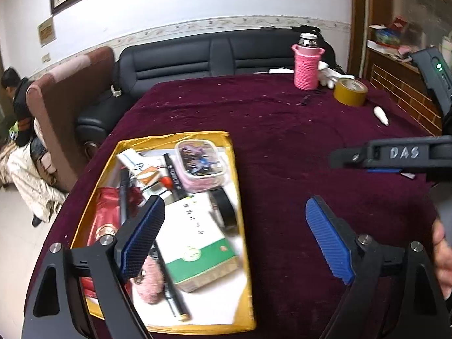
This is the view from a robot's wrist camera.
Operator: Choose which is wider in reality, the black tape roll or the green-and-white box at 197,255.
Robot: The green-and-white box.
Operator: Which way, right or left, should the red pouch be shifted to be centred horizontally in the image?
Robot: Right.
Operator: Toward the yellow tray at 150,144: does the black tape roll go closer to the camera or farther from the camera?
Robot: Farther.
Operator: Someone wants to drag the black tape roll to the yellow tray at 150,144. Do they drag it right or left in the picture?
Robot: Left.
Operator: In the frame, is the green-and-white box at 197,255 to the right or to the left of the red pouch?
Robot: Right.
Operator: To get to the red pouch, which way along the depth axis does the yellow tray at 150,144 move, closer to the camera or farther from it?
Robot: Closer.
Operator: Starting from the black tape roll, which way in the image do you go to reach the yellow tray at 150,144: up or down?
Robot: Up.
